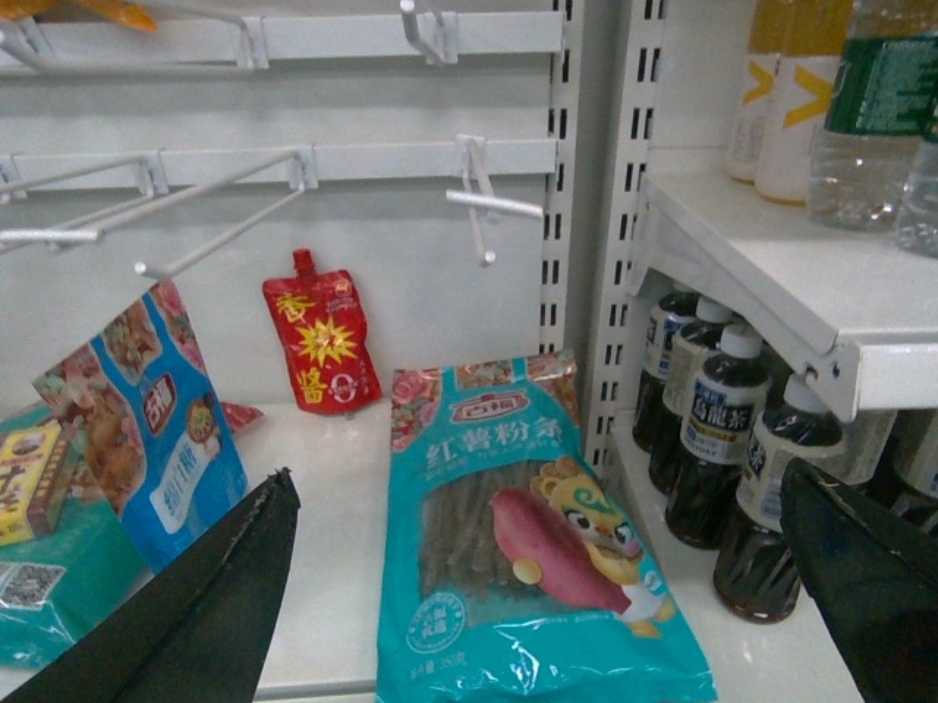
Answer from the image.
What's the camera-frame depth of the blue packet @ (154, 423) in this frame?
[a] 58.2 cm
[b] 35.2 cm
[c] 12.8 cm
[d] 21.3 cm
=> b
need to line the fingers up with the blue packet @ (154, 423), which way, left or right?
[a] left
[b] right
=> a
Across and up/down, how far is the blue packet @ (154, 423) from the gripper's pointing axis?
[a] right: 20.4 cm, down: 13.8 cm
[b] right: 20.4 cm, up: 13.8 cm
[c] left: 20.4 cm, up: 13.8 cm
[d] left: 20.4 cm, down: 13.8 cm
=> d
